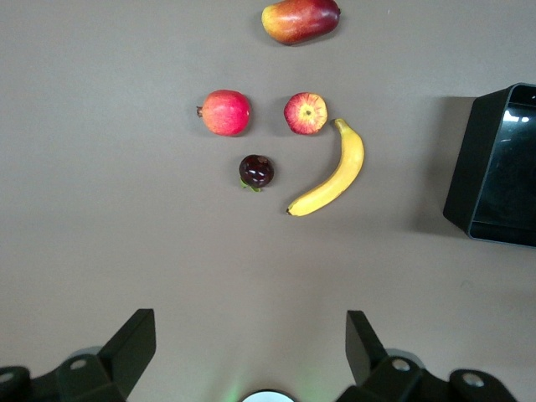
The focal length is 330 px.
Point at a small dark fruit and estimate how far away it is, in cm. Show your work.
Position in the image: (257, 171)
Edge pixels: (256, 155), (256, 191)
Size in the image = 191 − 155 = 36 px
Physical size ≈ 6.2 cm
Depth = focal length × physical size ÷ size in the image = 330 × 6.2 ÷ 36 = 56.8 cm
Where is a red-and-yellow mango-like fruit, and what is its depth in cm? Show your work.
Position in the image: (299, 20)
Edge pixels: (262, 22), (338, 22)
Size in the image = 338 − 262 = 76 px
Physical size ≈ 12.0 cm
Depth = focal length × physical size ÷ size in the image = 330 × 12.0 ÷ 76 = 52.1 cm
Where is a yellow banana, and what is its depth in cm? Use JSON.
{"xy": [345, 173], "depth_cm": 56.5}
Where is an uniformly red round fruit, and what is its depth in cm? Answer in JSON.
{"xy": [225, 113], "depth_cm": 51.8}
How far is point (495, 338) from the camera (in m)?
0.672
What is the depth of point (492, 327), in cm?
66.6
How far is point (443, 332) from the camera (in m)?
0.672
